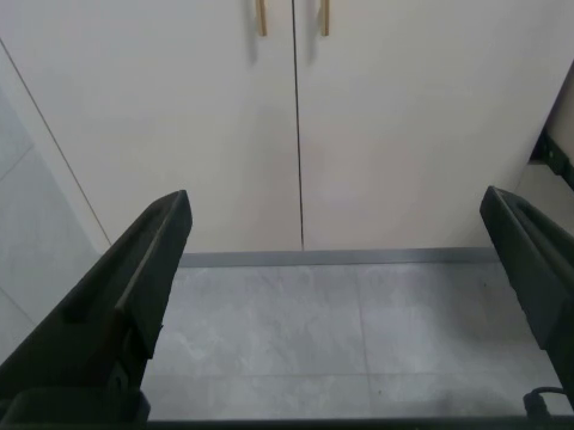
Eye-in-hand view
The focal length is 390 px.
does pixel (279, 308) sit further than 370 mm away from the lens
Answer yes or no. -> Yes.
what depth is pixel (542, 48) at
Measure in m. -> 0.547 m.
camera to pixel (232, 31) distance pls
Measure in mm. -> 550 mm.
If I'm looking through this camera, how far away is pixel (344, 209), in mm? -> 783 mm.
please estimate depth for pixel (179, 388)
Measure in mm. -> 783 mm.
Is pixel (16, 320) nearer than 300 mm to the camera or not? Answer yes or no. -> No.
